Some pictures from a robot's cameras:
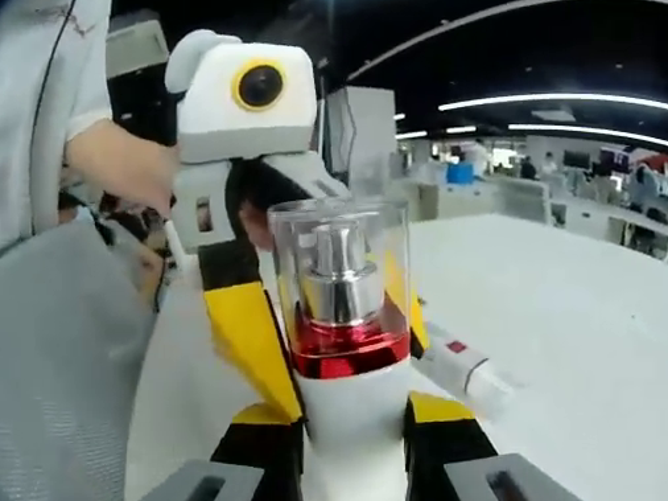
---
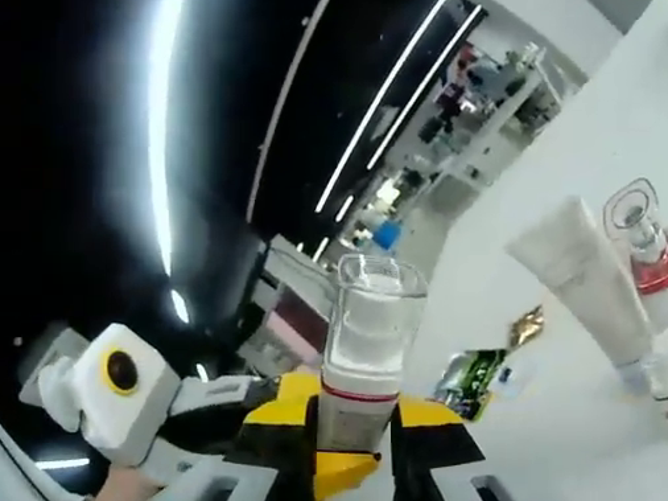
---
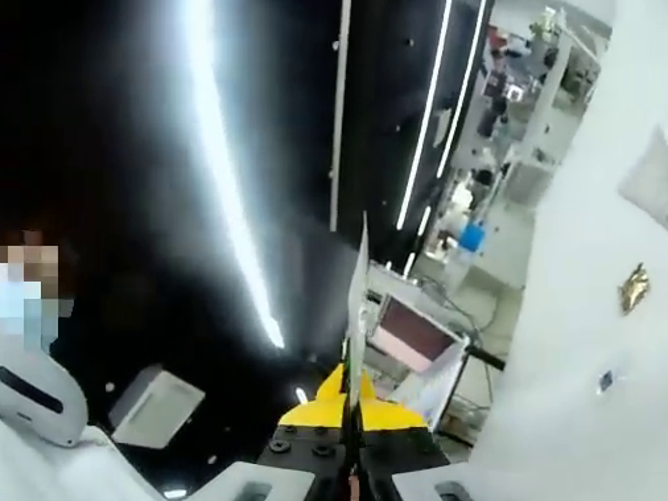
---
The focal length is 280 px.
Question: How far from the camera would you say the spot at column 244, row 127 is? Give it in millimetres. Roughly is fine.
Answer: 2125 mm

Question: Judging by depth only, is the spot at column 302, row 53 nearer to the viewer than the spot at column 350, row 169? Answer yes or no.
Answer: yes

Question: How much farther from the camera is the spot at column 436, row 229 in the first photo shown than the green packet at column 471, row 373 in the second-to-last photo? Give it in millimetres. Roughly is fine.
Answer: 433 mm

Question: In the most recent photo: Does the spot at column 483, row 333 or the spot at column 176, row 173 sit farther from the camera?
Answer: the spot at column 483, row 333

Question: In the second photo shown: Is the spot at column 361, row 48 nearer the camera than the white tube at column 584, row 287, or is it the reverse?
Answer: the white tube at column 584, row 287

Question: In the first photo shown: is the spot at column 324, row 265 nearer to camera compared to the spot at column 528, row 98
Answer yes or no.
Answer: yes

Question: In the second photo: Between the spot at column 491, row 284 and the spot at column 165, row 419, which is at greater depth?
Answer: the spot at column 491, row 284

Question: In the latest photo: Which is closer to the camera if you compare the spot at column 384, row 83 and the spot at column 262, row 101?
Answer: the spot at column 262, row 101

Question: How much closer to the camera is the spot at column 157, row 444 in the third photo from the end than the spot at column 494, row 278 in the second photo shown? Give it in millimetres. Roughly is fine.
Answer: 367 mm

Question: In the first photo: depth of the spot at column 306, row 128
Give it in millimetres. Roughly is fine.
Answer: 146 mm

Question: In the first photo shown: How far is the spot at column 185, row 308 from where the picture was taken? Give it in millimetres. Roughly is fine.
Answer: 400 mm

